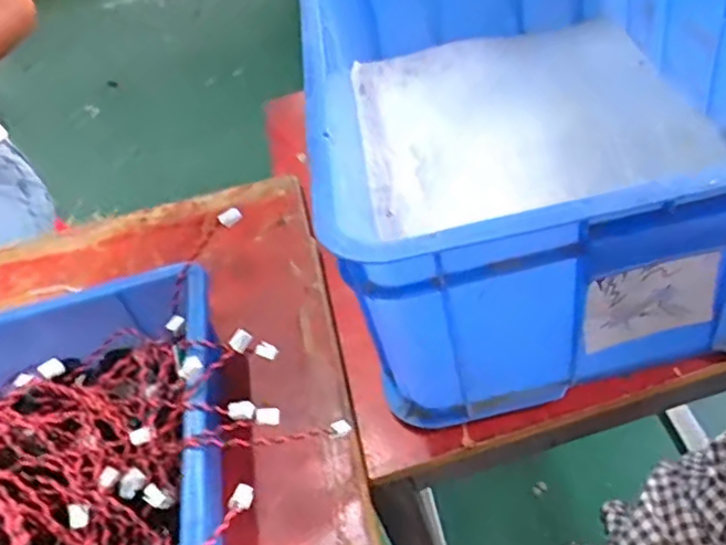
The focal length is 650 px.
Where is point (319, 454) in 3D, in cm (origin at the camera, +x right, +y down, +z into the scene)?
(-3.0, 13.6, 49.3)

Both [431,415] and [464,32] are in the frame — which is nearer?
[431,415]

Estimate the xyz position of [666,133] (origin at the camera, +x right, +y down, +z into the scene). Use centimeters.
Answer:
(33.4, -15.4, 67.6)

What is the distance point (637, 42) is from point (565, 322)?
50.0 centimetres

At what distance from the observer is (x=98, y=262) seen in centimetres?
70.7

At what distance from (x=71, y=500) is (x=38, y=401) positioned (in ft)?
0.39

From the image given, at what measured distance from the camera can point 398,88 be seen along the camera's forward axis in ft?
2.84

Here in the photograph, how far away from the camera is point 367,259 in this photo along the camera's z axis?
1.237 ft

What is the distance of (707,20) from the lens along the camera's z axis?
2.089ft

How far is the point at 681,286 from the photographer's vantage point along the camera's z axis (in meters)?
0.43

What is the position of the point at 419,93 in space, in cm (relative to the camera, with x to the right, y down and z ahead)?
(7.4, -23.0, 83.3)

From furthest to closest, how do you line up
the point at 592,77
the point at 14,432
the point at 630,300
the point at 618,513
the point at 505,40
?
the point at 505,40 → the point at 592,77 → the point at 14,432 → the point at 630,300 → the point at 618,513

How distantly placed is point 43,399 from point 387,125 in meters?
0.47

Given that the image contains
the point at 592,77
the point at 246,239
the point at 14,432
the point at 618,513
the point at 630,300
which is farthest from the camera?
the point at 592,77

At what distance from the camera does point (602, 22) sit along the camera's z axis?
80.0 centimetres

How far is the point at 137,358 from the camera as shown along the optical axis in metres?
0.54

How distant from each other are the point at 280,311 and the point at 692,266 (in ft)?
1.17

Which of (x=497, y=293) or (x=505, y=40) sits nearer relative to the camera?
(x=497, y=293)

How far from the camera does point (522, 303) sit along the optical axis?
431 mm

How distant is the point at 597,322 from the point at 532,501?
31.46 inches

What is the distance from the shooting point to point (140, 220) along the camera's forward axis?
2.461 ft

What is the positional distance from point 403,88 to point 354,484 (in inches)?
21.95
